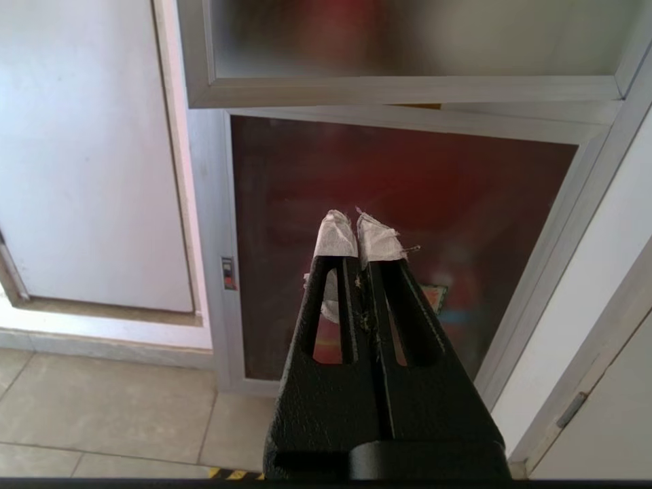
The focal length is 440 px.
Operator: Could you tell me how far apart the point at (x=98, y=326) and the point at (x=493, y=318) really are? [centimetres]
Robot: 111.5 cm
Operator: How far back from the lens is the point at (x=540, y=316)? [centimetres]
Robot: 90.6 cm
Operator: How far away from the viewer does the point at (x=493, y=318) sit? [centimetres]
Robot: 92.8 cm
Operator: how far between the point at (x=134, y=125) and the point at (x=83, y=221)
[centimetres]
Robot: 33.4 cm
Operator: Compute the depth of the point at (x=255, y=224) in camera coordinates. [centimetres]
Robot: 81.4 cm
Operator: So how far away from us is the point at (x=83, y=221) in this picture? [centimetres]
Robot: 111.6 cm
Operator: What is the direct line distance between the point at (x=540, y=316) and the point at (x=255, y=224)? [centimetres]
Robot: 60.9 cm
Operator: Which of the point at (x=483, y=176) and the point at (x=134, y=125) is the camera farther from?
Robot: the point at (x=134, y=125)
